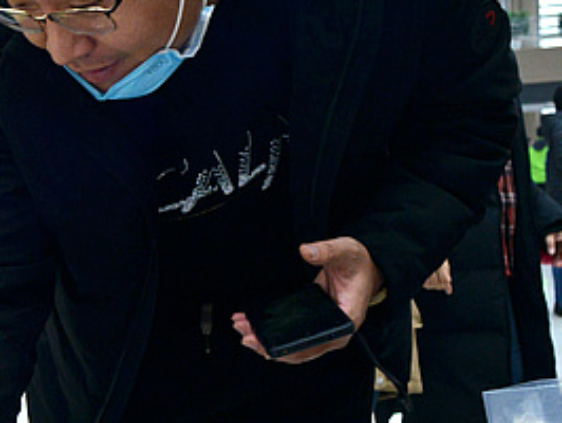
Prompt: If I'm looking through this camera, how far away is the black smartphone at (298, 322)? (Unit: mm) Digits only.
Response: 1576

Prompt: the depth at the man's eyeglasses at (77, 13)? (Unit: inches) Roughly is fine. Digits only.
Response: 57

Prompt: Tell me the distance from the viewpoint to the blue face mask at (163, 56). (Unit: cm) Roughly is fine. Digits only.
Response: 151

